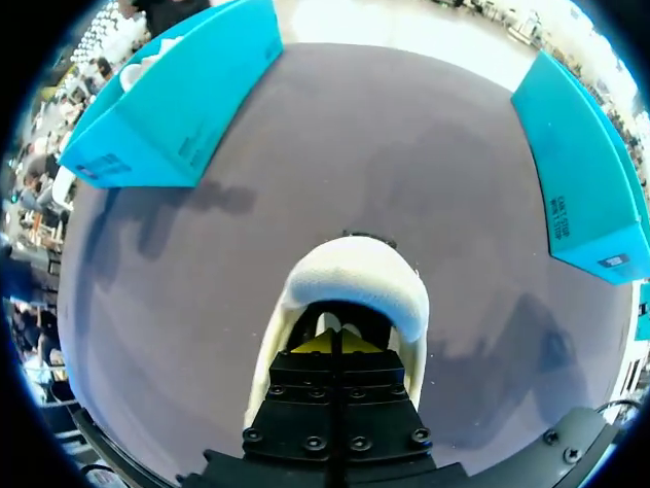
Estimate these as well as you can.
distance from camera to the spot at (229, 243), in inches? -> ~7.2 in
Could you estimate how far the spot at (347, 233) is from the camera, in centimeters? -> ~17.6 cm
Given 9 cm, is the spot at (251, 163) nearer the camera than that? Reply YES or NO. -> NO
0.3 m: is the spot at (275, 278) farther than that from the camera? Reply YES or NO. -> NO
